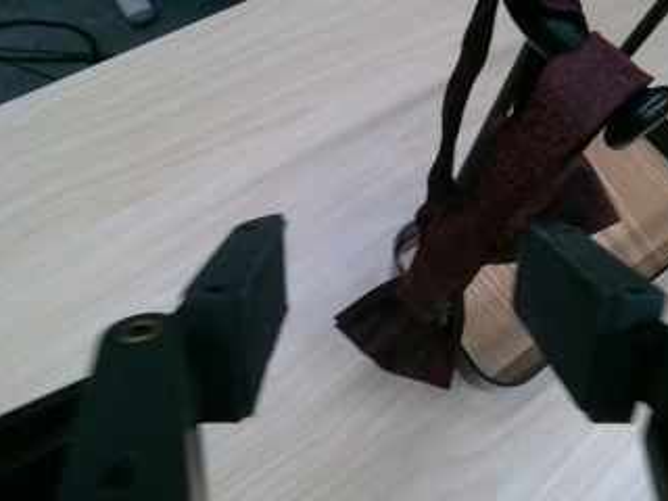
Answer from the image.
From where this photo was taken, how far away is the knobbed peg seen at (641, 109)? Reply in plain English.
The camera sees the knobbed peg seen at (641, 109) at a depth of 77mm.

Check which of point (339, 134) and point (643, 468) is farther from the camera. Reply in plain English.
Between point (339, 134) and point (643, 468), the more distant from the lens is point (339, 134).

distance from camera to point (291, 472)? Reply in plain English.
Looking through the camera, point (291, 472) is about 227mm away.

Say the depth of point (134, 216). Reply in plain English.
Relative to the camera, point (134, 216) sits at a depth of 285mm.

